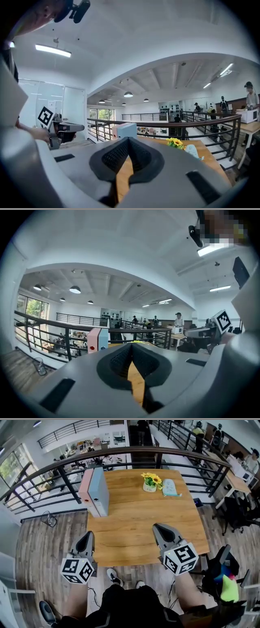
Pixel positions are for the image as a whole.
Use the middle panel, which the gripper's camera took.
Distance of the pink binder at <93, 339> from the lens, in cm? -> 31.2 cm
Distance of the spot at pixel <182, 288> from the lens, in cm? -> 223.1 cm
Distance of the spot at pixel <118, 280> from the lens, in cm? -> 380.7 cm
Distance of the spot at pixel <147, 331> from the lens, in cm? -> 129.7 cm
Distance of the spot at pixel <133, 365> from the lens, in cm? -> 47.5 cm
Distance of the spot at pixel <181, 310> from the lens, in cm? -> 428.6 cm
